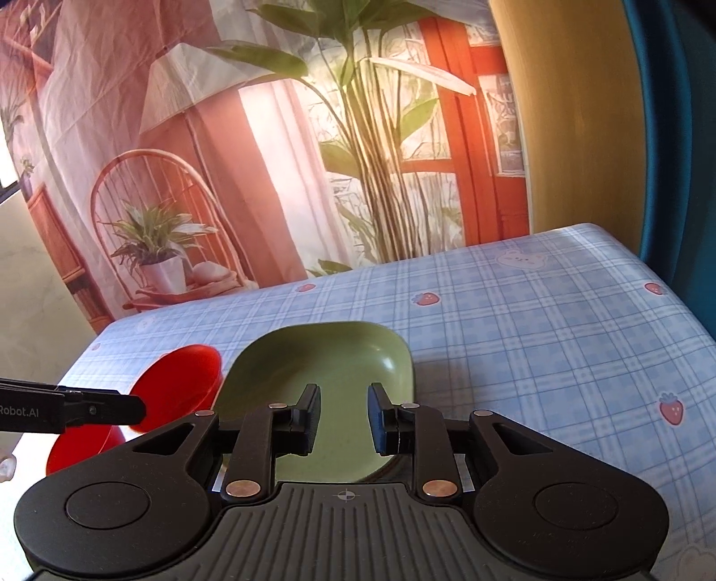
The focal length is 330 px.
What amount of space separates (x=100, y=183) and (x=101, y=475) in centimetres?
77.4

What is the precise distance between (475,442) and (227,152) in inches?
21.78

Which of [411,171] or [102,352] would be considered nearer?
[411,171]

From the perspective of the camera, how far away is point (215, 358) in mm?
301

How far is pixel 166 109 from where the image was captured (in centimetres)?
44.2

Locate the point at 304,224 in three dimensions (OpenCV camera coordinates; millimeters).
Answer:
(-68, -150, 547)

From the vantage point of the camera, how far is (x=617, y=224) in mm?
451

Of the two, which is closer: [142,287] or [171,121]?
[171,121]

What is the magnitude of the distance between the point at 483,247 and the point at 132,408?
0.447 m

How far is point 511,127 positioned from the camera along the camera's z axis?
14.52 inches

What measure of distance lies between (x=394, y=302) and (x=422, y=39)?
1.178 ft

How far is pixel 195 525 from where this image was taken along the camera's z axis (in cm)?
4.4

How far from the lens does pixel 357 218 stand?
1.700 feet

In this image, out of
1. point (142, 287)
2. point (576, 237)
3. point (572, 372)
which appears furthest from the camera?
point (142, 287)

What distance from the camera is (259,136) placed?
0.461 meters

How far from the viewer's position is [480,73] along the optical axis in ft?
1.106

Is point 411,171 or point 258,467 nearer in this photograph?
point 258,467

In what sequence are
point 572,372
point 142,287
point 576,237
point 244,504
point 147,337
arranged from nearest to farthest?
point 244,504 < point 572,372 < point 576,237 < point 147,337 < point 142,287

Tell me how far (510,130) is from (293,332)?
0.391 meters

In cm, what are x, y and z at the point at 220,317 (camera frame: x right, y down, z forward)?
(-18.2, 0.6, 47.0)

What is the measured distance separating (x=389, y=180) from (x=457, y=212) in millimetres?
111

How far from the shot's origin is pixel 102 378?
42.9 cm

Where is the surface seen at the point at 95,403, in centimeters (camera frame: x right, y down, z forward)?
(-18.0, 6.5, 18.8)
